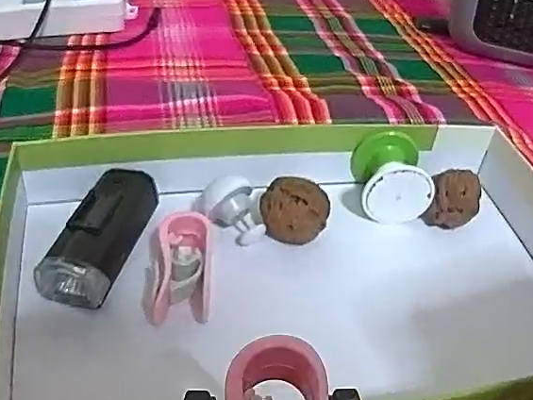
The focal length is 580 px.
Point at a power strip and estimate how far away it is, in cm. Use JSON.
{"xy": [100, 8], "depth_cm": 38.4}
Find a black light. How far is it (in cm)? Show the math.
Location: (95, 238)
Edge pixels: (68, 221), (129, 254)
Size in pixels = sqrt((129 - 68)^2 + (254 - 221)^2) = 69 px
Actual size ≈ 2.7 cm
Depth = focal length * actual size / size in pixels = 580 * 2.7 / 69 = 22.7 cm
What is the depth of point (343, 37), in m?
0.433
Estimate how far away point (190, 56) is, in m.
0.372
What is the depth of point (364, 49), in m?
0.423
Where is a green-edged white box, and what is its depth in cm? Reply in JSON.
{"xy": [435, 350], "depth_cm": 22.1}
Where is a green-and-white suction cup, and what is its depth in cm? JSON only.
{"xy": [387, 176], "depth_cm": 25.0}
